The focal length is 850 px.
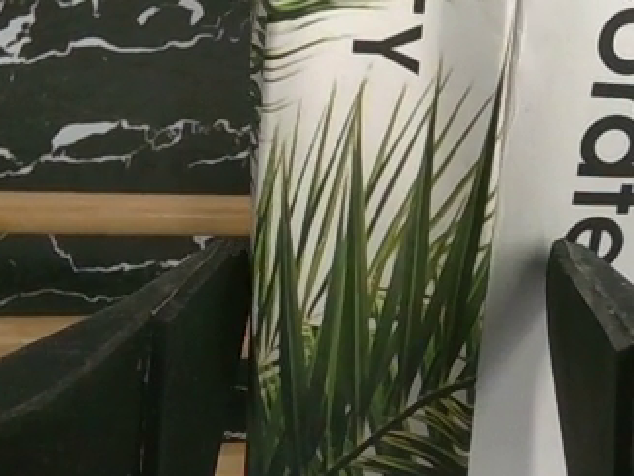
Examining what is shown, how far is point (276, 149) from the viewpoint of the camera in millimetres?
128

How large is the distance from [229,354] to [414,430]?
0.112ft

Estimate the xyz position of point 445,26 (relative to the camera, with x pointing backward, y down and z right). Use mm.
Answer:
(-122, -31, 19)

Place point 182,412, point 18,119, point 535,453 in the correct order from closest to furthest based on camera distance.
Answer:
point 182,412 → point 535,453 → point 18,119

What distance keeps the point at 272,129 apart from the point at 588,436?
6.2 cm

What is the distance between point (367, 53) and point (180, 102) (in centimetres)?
26.7

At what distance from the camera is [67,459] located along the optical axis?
8.3 cm

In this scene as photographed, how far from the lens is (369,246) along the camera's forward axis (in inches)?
5.26

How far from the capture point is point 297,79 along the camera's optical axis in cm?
12.3

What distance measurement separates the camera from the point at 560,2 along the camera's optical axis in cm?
12.5

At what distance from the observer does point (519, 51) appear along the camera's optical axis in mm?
127

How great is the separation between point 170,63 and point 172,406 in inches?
11.55

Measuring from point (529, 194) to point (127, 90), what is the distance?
27.4cm

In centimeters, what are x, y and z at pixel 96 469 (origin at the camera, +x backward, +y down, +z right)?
(-9.0, 2.3, -2.1)

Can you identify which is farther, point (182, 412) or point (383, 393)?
point (383, 393)

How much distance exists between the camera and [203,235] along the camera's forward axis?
32.0 cm

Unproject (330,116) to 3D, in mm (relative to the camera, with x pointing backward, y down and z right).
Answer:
(-126, -18, 2)

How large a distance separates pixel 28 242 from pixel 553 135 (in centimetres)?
26.8

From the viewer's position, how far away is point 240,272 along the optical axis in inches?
5.77

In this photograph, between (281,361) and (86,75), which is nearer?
(281,361)

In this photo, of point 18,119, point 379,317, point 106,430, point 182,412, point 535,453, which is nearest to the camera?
point 106,430

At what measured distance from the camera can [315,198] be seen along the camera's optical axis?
130 millimetres

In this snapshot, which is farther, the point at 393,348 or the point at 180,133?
the point at 180,133
